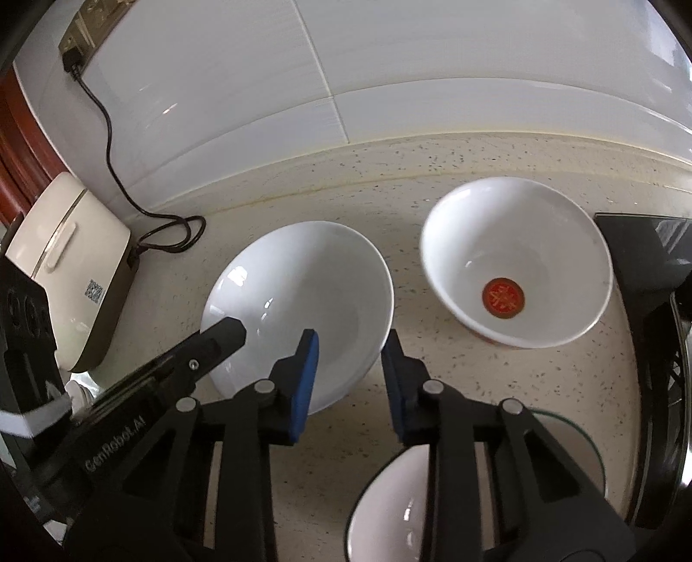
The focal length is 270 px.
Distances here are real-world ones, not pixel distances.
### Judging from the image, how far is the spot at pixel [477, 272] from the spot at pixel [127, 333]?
~15.9 inches

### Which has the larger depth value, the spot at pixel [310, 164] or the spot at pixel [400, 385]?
The farther one is the spot at pixel [310, 164].

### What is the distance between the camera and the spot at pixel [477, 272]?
The depth is 6.9 inches.

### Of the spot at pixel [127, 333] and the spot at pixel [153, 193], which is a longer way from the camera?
The spot at pixel [153, 193] is deeper.

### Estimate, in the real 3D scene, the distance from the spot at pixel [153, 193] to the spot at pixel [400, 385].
Somewhere around 17.1 inches.

